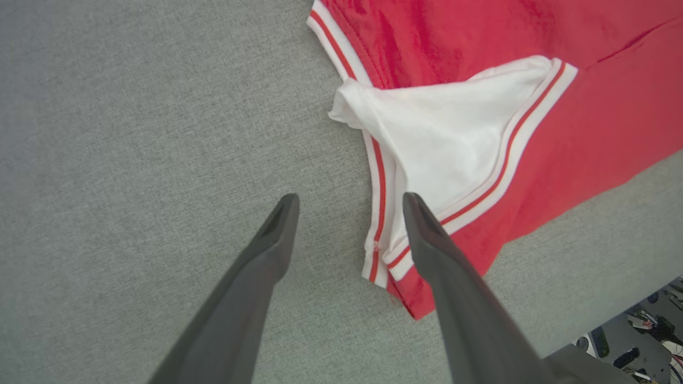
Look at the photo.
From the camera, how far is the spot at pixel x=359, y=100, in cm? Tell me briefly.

The estimated depth of the spot at pixel x=359, y=100 from the camera is 13.5 cm.

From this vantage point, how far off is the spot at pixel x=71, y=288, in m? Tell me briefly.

The spot at pixel x=71, y=288 is at a depth of 0.149 m.

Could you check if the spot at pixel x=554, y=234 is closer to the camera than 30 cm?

yes

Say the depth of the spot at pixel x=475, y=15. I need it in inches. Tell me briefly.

Seen from the camera, the spot at pixel x=475, y=15 lies at a depth of 6.2 in.

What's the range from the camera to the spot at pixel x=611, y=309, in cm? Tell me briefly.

The depth of the spot at pixel x=611, y=309 is 19.7 cm.

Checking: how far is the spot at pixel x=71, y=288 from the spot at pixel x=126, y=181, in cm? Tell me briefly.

The spot at pixel x=71, y=288 and the spot at pixel x=126, y=181 are 7.5 cm apart.

